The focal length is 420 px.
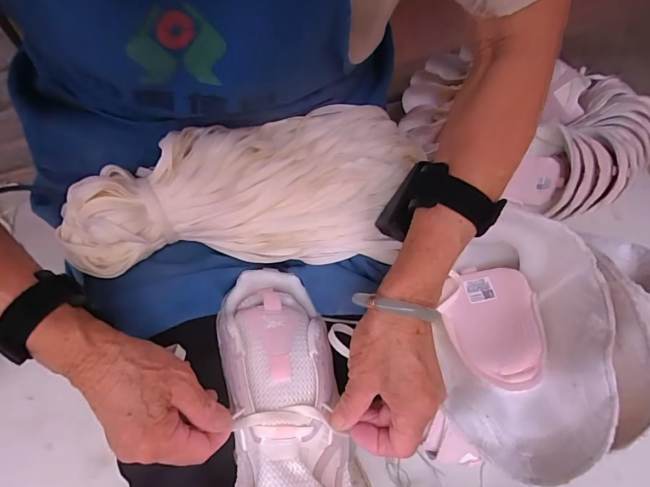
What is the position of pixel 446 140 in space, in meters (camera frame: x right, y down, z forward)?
(0.091, -0.076, 0.308)

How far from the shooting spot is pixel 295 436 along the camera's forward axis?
321mm

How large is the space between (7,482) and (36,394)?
0.122m

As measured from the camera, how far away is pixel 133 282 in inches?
13.39

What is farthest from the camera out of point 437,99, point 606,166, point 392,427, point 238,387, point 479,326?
point 437,99

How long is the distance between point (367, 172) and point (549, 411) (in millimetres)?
239

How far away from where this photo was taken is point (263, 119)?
38.2cm

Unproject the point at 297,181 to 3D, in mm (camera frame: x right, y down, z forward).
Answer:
(-24, -55, 369)

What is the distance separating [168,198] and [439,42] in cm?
98.9

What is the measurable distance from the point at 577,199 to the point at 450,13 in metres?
0.614

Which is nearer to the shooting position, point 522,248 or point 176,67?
point 176,67

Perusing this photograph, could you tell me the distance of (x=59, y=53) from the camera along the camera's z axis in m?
0.293

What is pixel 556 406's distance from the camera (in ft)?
0.998

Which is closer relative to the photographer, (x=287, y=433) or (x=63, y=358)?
(x=63, y=358)

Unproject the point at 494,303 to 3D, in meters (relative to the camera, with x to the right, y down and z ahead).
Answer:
(0.159, 0.056, 0.390)

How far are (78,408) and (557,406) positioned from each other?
2.203 feet

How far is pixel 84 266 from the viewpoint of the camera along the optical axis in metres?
0.324

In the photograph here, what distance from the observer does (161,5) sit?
0.867 ft

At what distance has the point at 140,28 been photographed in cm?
26.9

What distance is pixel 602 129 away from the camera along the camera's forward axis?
0.737 meters

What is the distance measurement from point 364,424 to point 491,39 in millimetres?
292

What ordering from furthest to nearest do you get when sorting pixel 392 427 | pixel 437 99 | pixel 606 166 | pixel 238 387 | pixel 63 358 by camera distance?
pixel 437 99 → pixel 606 166 → pixel 238 387 → pixel 392 427 → pixel 63 358

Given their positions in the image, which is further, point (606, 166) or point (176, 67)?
point (606, 166)
